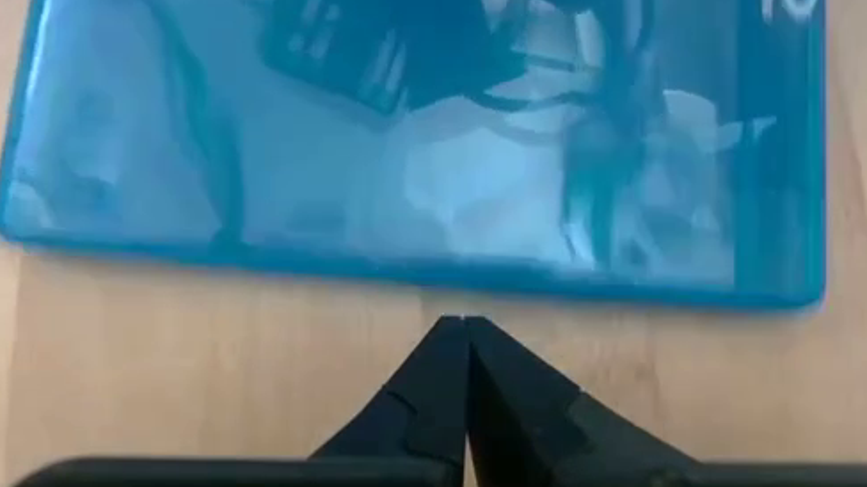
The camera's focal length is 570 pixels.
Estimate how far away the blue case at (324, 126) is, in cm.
13.4
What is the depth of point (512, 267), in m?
0.13
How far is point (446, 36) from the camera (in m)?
0.14
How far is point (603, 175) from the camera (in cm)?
12.9
